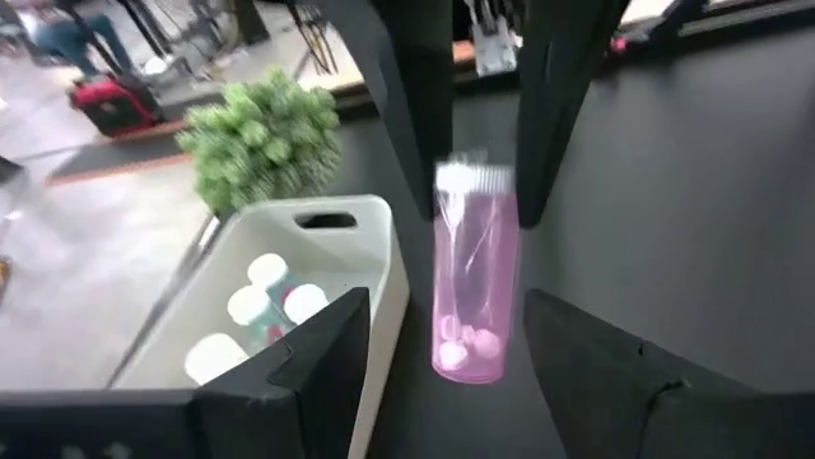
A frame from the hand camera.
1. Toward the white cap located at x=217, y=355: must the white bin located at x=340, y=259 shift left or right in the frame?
left
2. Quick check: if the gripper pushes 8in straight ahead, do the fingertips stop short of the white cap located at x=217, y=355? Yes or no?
no
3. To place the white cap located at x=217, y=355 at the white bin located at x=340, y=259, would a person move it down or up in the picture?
up
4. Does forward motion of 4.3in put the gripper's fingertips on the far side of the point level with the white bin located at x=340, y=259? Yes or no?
no
